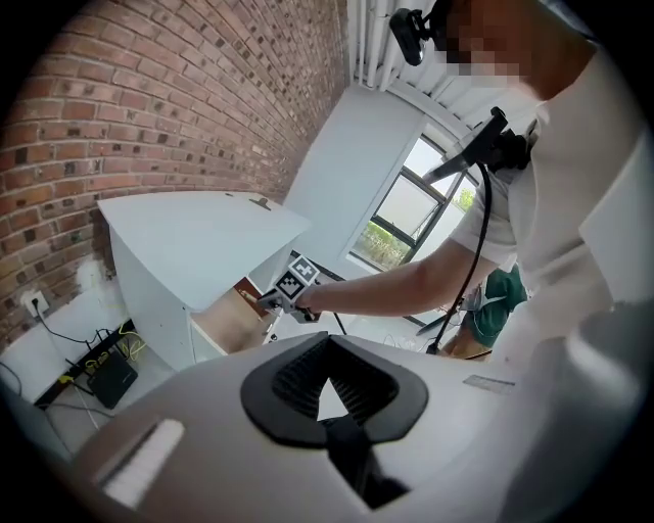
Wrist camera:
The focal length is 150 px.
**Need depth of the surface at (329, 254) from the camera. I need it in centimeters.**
Along the camera's viewing axis, the surface at (329, 254) is 237.0 centimetres out.

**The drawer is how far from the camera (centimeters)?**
The distance between the lens and the drawer is 52.4 centimetres.

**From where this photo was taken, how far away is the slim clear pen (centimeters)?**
I can't see the slim clear pen here.

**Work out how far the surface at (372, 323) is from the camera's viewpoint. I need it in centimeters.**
Relative to the camera, the surface at (372, 323) sits at a depth of 214.1 centimetres.

